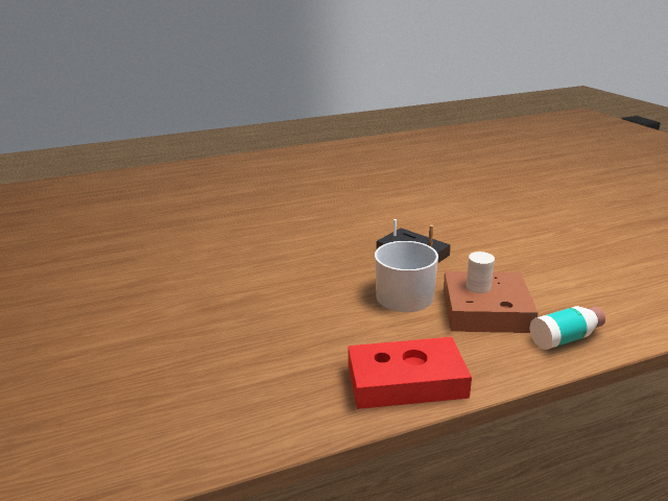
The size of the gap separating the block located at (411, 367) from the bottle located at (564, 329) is 0.13 meters.
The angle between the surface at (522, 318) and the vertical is 0°.
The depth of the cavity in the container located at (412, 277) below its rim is 0.07 meters.
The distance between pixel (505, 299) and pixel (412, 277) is 0.14 meters.
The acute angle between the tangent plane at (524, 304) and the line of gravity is 90°.
